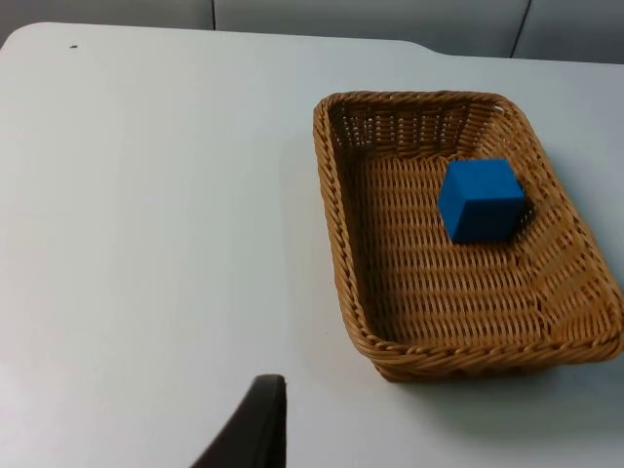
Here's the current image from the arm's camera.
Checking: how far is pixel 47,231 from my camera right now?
Roughly 51.4 centimeters from the viewpoint.
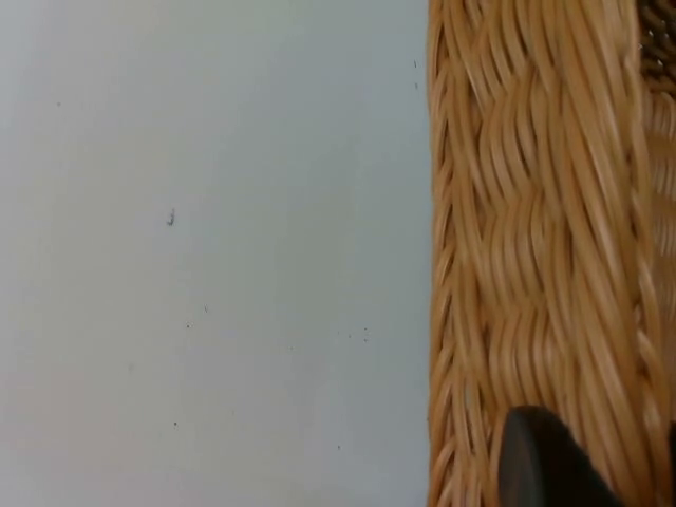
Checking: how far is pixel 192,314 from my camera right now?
Roughly 26.1 centimeters from the viewpoint.
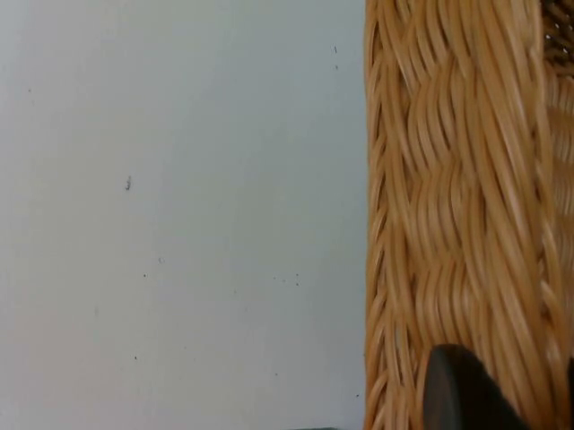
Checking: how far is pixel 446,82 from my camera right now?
Roughly 12.6 centimeters from the viewpoint.
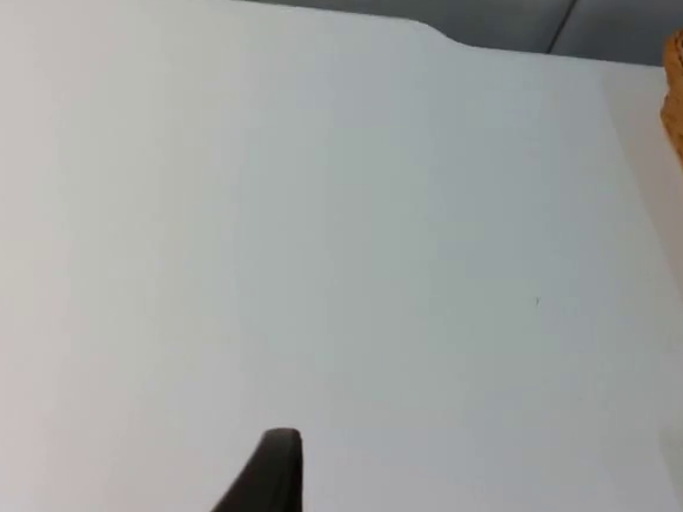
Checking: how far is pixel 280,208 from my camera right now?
Roughly 52.3 centimeters from the viewpoint.
